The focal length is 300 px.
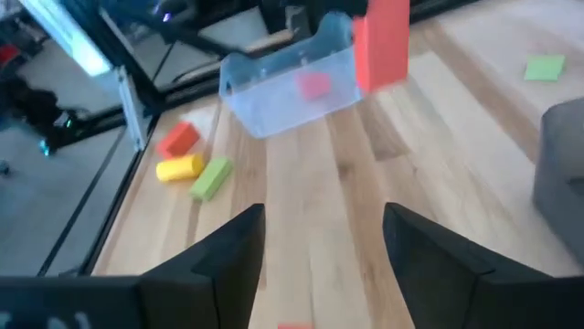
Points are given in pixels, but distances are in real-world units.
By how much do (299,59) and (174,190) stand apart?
287 millimetres

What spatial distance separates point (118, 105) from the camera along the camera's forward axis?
637 mm

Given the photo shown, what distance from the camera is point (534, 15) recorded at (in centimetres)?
40.5

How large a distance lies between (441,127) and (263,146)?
22.3cm

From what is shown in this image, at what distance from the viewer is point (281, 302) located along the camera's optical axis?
10.03 inches

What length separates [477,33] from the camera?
42.1cm

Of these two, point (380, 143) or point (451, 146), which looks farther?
point (380, 143)

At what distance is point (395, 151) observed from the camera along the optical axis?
0.33 meters

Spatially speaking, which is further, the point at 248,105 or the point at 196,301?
the point at 248,105

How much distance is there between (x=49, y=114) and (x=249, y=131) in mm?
477

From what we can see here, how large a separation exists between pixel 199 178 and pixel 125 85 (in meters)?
0.27

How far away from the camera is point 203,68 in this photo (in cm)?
63.1

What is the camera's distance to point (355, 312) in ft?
0.75

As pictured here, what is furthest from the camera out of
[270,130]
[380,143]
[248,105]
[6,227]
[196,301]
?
[6,227]

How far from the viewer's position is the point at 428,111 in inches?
13.77

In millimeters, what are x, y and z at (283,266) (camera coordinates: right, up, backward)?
(-8, -96, -278)

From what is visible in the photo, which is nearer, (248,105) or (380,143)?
(380,143)

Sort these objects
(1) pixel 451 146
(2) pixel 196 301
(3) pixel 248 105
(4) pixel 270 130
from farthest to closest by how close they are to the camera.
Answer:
1. (4) pixel 270 130
2. (3) pixel 248 105
3. (1) pixel 451 146
4. (2) pixel 196 301

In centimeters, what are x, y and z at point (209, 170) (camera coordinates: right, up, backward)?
(-10.8, -0.8, -39.1)

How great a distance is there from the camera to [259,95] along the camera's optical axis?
0.37 metres

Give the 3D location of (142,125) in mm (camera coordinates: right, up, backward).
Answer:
(-269, 70, -533)

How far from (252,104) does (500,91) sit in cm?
29.3
